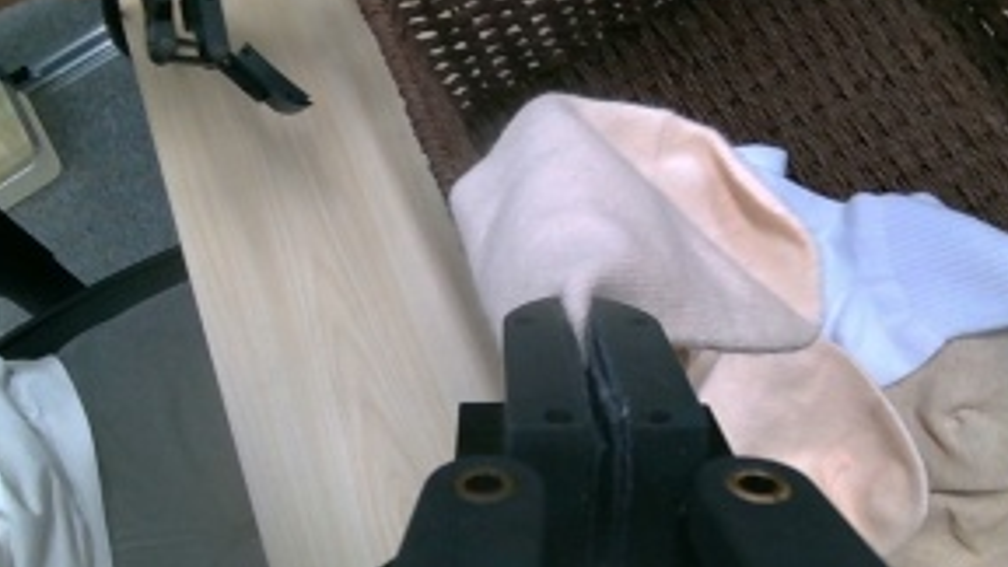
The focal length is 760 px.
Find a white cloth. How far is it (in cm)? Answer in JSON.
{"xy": [932, 278], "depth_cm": 30.5}
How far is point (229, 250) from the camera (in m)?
0.419
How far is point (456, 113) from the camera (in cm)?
36.7
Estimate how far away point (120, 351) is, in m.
0.500
